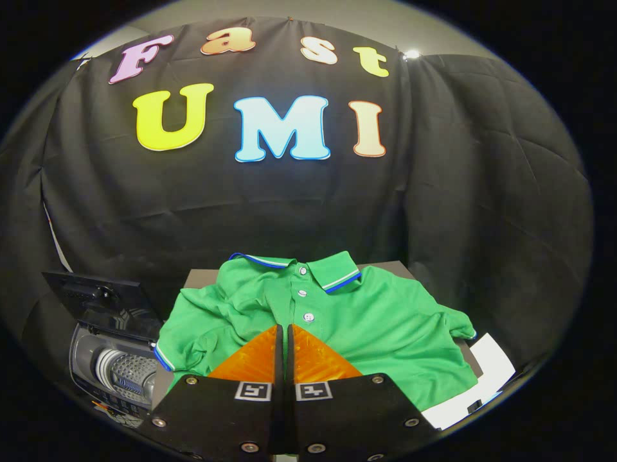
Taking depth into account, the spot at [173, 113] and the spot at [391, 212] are 106.4 centimeters apart.
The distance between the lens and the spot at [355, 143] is 78.8 centimeters.
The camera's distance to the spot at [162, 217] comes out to 65.9 centimeters.
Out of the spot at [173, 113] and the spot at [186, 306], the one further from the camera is the spot at [173, 113].
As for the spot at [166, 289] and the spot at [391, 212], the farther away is the spot at [391, 212].
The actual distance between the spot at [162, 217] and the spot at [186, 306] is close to 61.5 centimeters.
